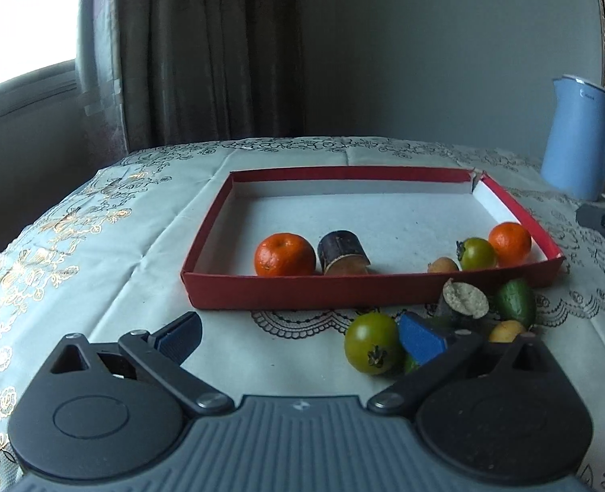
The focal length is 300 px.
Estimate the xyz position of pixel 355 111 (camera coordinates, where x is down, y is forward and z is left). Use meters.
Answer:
(-0.570, 1.174, -0.225)

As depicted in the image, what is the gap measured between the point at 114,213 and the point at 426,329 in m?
0.386

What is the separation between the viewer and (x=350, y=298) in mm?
198

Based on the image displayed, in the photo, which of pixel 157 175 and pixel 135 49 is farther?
pixel 135 49

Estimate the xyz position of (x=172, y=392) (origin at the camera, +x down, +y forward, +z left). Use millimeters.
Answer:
(37, 64, 33)

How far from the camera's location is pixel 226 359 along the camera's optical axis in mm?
173

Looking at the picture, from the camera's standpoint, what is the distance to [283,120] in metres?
1.220

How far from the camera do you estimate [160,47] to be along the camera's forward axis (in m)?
0.561

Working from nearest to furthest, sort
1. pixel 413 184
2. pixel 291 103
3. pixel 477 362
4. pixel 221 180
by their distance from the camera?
pixel 477 362 → pixel 413 184 → pixel 221 180 → pixel 291 103

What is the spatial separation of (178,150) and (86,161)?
13.41 inches

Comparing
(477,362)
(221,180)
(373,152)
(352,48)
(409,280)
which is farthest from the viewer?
(352,48)

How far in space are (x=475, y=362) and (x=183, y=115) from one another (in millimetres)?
843

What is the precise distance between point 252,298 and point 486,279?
168 millimetres

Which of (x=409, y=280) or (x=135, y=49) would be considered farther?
(x=135, y=49)

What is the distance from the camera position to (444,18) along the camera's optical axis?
31.48 inches

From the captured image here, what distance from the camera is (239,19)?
29.27 inches

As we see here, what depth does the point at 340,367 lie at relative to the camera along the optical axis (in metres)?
0.168

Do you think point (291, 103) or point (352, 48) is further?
point (291, 103)

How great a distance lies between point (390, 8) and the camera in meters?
0.869

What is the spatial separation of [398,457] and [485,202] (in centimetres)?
36.8

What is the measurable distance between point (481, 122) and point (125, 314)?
4.073ft

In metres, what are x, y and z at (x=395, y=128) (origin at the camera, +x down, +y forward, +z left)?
(-0.485, 1.131, -0.387)

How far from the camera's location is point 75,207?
14.85 inches
